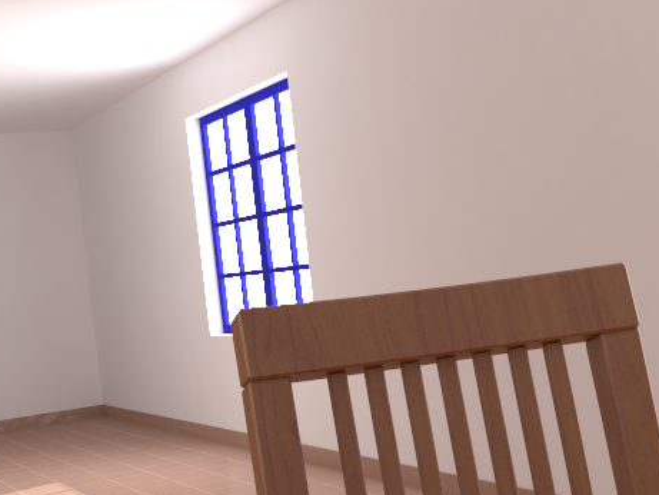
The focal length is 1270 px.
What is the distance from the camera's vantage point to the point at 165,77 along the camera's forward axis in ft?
28.5

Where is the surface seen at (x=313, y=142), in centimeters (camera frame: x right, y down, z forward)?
(-8, -55, 660)

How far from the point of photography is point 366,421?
6356mm

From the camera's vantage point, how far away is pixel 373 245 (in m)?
6.10

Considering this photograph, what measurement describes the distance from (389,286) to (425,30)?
1.24 metres

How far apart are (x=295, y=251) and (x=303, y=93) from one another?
40.0 inches

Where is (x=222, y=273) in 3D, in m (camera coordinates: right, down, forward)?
(-0.70, 0.17, 8.32)

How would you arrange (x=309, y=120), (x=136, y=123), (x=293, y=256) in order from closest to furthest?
(x=309, y=120) < (x=293, y=256) < (x=136, y=123)

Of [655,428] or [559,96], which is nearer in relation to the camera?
[655,428]

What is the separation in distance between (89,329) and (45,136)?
1.70 meters

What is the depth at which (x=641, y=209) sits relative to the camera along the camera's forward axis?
14.0 feet

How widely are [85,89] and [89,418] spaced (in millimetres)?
3289

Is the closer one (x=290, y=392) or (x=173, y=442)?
(x=290, y=392)

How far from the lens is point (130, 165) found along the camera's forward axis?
31.5ft

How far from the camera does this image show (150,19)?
685 cm

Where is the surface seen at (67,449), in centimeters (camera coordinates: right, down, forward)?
(-183, 142, 894)

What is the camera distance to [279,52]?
6892 mm

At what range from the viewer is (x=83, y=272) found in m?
11.1

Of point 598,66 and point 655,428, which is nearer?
point 655,428

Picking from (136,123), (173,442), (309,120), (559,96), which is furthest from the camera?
(136,123)

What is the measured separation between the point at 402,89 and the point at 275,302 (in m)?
2.26

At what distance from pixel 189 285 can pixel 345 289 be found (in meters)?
2.44

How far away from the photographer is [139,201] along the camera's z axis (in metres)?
9.50
